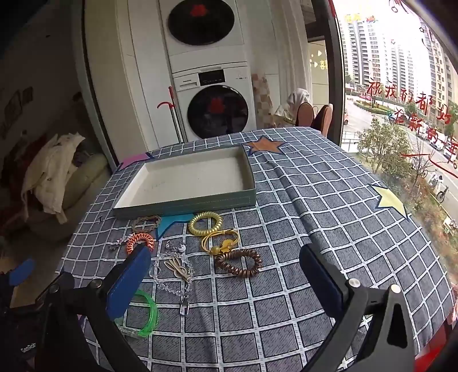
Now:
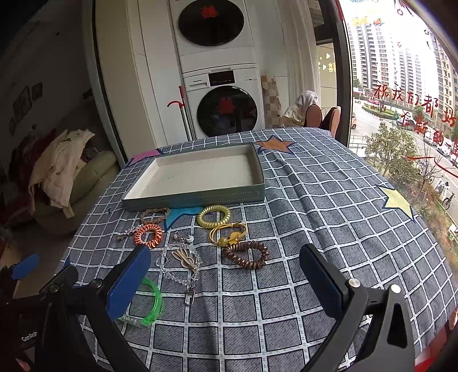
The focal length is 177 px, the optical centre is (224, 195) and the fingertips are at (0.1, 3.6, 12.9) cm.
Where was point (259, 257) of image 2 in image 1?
[252, 265]
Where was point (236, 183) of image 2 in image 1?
[227, 187]
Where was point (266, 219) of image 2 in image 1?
[258, 224]
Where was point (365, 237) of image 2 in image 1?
[359, 240]
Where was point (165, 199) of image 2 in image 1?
[155, 206]
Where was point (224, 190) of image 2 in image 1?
[215, 196]
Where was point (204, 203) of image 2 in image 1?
[195, 209]
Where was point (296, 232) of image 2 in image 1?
[288, 240]
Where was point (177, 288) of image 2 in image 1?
[171, 299]
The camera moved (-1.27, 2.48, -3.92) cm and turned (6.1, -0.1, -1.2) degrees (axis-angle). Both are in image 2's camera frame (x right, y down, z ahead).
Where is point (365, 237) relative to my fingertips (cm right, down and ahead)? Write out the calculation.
Match in image 1: (359, 240)
Lens distortion: too large to triangulate
Depth by eye: about 19.6 cm
Right of the camera: about 21.3 cm
Down from the camera: about 6.4 cm
Offset = (right, down, depth) - fingertips = (21.3, 6.4, 19.6) - (0.1, 3.6, 12.9) = (21.2, 2.8, 6.7) cm
Would the fingertips close on that exact spot? no
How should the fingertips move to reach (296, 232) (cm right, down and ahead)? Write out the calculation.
Match in image 1: (288, 240)
Lens distortion: small
Corrected for the turn = (288, 240) rotated by (-6.1, 0.1, 1.2) degrees = (289, 262)
Shift in y = 262 - 232 = 30 px
Pixels from centre = 262 - 195 = 67 px
Depth = (focal length * move down - pixels from centre * move ahead) / shift = (177 * 2.48 - 67 * (-3.92)) / 30 = (438.96 - (-262.64)) / 30 = 701.6 / 30 = 23.4 cm
Right of the camera: about 10.3 cm
Down from the camera: about 5.3 cm
Offset = (right, down, depth) - fingertips = (10.3, 5.3, 23.4) - (0.1, 3.6, 12.9) = (10.2, 1.7, 10.5) cm
Would the fingertips close on that exact spot? no
